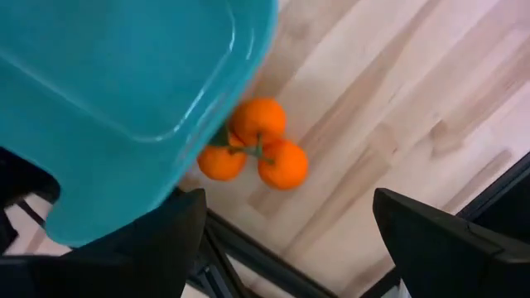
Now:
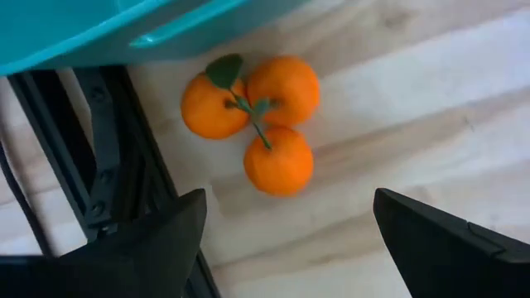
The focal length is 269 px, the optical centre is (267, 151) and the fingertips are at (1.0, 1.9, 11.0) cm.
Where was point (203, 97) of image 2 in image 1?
[214, 156]
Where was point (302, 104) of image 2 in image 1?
[276, 126]
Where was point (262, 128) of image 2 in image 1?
[260, 153]
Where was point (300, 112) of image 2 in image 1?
[278, 131]
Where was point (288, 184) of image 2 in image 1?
[296, 176]
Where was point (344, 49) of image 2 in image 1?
[280, 69]
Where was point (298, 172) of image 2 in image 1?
[299, 165]
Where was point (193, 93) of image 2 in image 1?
[207, 157]
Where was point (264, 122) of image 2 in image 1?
[259, 147]
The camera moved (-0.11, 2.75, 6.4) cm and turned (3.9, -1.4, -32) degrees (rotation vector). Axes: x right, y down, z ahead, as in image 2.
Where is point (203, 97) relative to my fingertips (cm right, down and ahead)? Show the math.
In image 1: (214, 156)
Lens distortion: small
With the camera's turn undone = (214, 156) rotated by (-3.9, 1.4, 32) degrees = (221, 146)
Disparity in y = 146 - 97 = 49 px
Pixels from centre = 146 - 151 = -5 px
Depth = (focal length * move down - pixels from centre * move ahead) / disparity = (269 * 2.75 - (-5) * 6.4) / 49 = (739.75 - (-32)) / 49 = 771.75 / 49 = 15.8 cm
Right of the camera = (x - centre x) * depth / focal length = (203 - 267) * 15.8 / 269 = -3.8 cm
Down from the camera = (y - centre y) * depth / focal length = (97 - 151) * 15.8 / 269 = -3.2 cm
Offset = (right, down, depth) - fingertips = (-3.8, -3.2, 15.8) - (1.0, 1.9, 11.0) = (-4.8, -5.1, 4.8) cm
Between the fingers? no
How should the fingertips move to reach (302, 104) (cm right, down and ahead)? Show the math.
In image 1: (276, 126)
Lens distortion: small
With the camera's turn undone = (276, 126) rotated by (-3.9, 1.4, 32) degrees = (289, 154)
Disparity in y = 154 - 104 = 50 px
Pixels from centre = 154 - 151 = 3 px
Depth = (focal length * move down - pixels from centre * move ahead) / disparity = (269 * 2.75 - 3 * 6.4) / 50 = (739.75 - 19.2) / 50 = 720.55 / 50 = 14.4 cm
Right of the camera = (x - centre x) * depth / focal length = (302 - 267) * 14.4 / 269 = 1.9 cm
Down from the camera = (y - centre y) * depth / focal length = (104 - 151) * 14.4 / 269 = -2.5 cm
Offset = (right, down, depth) - fingertips = (1.9, -2.5, 14.4) - (1.0, 1.9, 11.0) = (0.9, -4.4, 3.4) cm
Between the fingers? no
